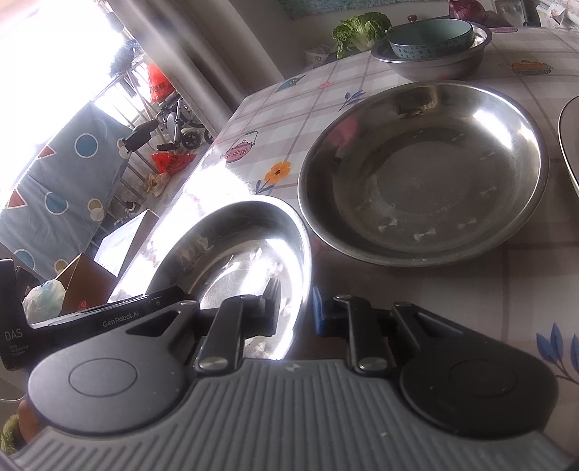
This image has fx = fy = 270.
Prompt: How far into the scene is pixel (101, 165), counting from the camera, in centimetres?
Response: 180.3 cm

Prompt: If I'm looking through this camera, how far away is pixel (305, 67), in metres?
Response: 1.759 m

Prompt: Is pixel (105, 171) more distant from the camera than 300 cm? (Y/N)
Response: N

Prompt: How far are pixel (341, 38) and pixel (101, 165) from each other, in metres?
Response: 2.128 m

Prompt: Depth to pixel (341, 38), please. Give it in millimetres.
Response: 538 mm

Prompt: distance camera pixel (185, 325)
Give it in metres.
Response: 0.071 m

